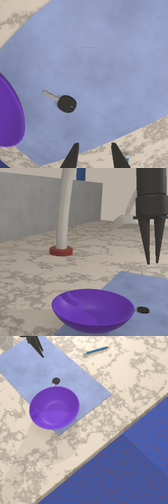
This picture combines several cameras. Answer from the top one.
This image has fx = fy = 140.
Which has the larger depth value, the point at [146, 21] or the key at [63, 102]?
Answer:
The key at [63, 102].
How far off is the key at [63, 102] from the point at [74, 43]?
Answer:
3.1 inches.
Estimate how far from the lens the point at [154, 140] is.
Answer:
8.3 inches.
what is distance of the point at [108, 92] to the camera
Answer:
7.0 inches.
